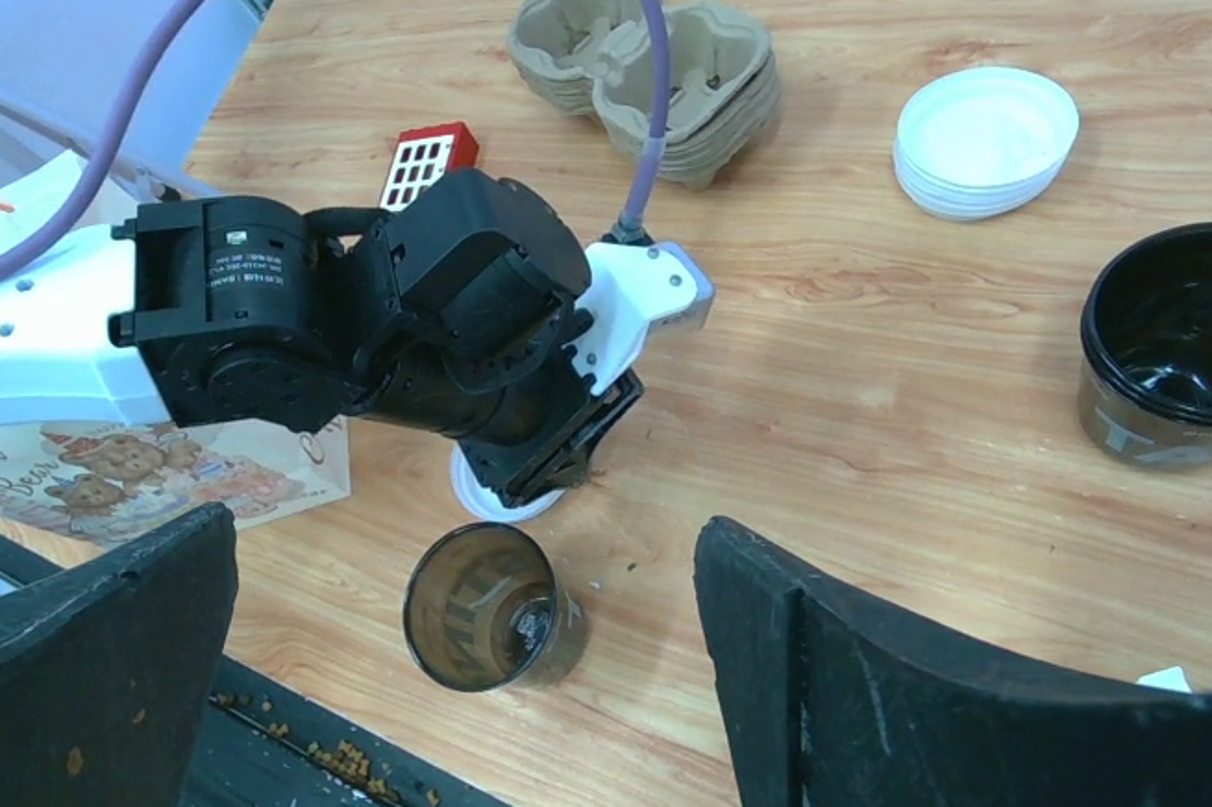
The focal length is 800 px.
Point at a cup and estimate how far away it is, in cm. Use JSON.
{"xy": [1187, 302], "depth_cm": 35.9}
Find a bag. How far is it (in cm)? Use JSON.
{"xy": [91, 482], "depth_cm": 52.6}
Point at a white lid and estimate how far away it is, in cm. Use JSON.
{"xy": [990, 121], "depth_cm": 46.4}
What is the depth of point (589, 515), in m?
0.512
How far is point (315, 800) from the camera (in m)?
0.514
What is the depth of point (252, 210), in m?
0.294
